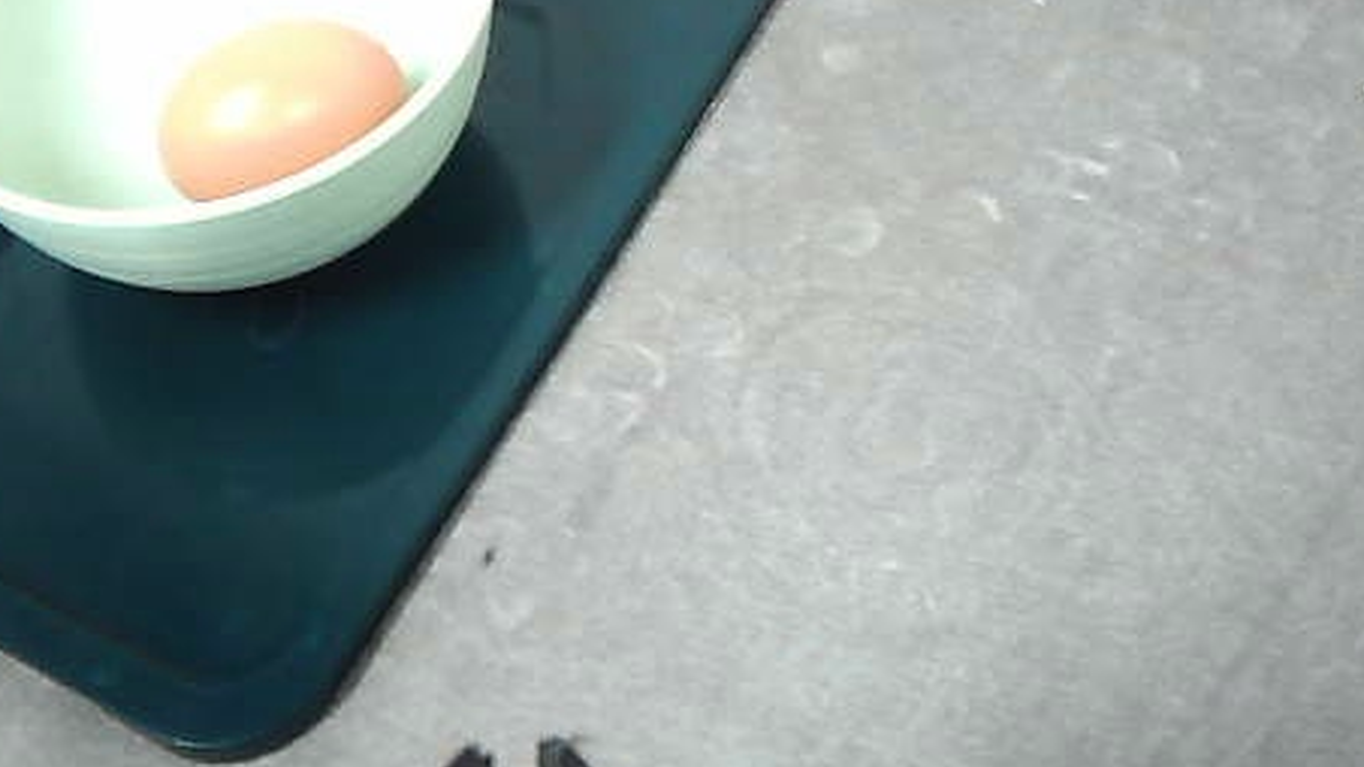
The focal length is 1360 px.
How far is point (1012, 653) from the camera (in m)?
0.27
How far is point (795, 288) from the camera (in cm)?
31.7
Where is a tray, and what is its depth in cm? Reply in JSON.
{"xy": [173, 496], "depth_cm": 30.1}
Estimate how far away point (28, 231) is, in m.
0.28
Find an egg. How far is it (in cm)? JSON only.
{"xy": [294, 89], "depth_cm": 30.1}
